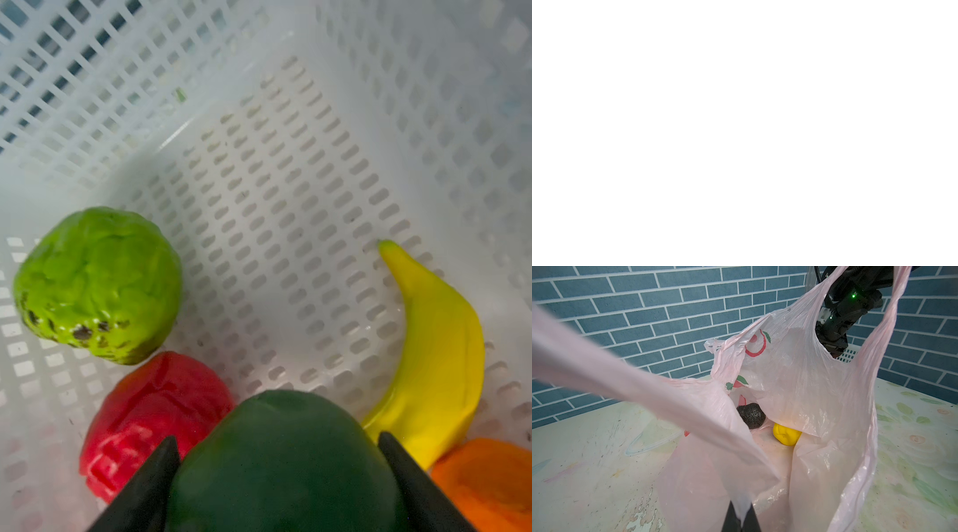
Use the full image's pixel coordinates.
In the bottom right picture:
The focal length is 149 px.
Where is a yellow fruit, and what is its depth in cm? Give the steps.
Location: (786, 435)
Edges: (773, 431), (797, 440)
Apparent size = √((797 − 773)² + (440 − 431)²) = 26 px
Real size ≈ 5.3 cm
Depth = focal length × real size ÷ apparent size = 149 × 5.3 ÷ 26 = 30.4 cm
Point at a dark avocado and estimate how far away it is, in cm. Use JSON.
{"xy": [750, 415], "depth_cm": 34.2}
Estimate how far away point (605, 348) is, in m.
0.505
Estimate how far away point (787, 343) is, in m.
0.241
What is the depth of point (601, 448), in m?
0.391
